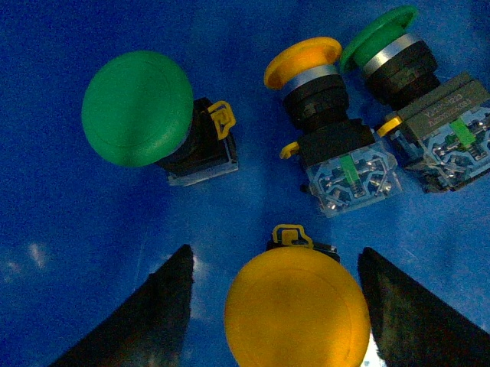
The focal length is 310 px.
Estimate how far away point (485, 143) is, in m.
0.12
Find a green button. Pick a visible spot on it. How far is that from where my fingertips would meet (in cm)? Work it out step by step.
Where the fingertips would meet: at (271, 252), depth ≈ 10.2 cm
Green button: at (136, 110), depth ≈ 9.5 cm
Forward = object depth − fingertip depth = 9.5 − 10.2 = -0.7 cm
Right of the fingertips ≈ -4.3 cm
Down from the fingertips ≈ -4.5 cm
Distance = √(forward² + right² + down²) = √((-0.7)² + (-4.3)² + (-4.5)²) = 6.3 cm
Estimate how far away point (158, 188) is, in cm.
16.8
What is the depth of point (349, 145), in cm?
12.7
